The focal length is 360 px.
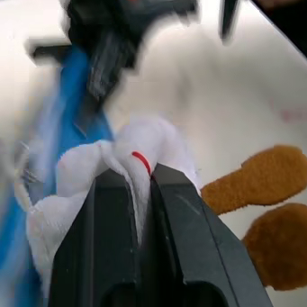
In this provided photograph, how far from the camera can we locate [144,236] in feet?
0.252

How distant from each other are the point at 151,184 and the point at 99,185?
14 mm

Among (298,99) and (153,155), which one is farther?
(298,99)

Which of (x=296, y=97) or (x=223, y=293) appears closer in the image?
(x=223, y=293)

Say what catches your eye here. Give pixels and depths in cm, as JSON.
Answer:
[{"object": "pack", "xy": [75, 95], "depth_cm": 16.7}]

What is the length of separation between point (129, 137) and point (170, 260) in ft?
0.139

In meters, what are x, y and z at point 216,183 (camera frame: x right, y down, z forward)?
(0.017, 0.008, 0.103)

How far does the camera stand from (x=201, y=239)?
0.222 ft

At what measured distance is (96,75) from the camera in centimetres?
18.4

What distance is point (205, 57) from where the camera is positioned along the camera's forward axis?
34.2 cm

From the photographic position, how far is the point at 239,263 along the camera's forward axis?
66 mm

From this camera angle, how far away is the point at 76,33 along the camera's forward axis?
0.207 m

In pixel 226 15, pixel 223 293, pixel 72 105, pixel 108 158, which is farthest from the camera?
pixel 226 15

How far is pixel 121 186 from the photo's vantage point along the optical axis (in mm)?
78

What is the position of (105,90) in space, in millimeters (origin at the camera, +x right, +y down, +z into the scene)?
(-26, -34, 188)

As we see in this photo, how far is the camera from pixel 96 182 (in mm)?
80

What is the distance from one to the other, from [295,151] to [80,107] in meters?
0.103
